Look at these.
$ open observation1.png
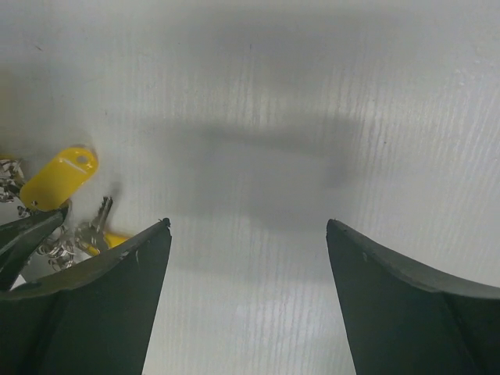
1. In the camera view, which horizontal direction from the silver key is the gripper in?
right
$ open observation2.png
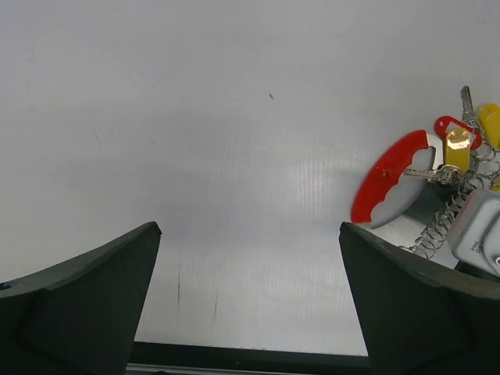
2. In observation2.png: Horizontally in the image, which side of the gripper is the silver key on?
right
